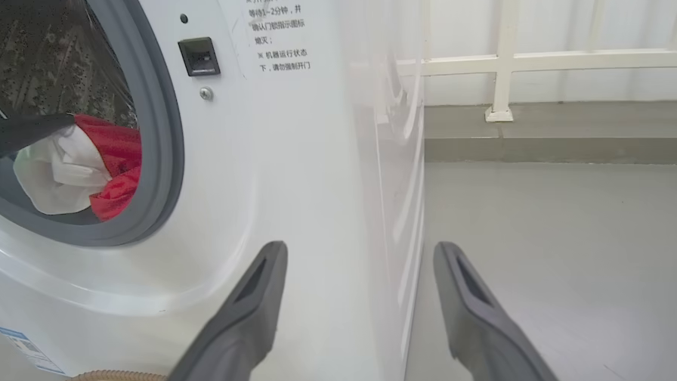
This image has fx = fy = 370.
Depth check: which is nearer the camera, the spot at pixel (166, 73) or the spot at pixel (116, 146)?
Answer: The spot at pixel (166, 73)
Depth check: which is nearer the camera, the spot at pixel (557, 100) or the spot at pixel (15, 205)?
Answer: The spot at pixel (15, 205)
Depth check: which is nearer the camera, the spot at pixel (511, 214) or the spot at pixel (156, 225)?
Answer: The spot at pixel (156, 225)
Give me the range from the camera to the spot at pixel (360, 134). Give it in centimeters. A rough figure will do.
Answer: Roughly 22 centimetres
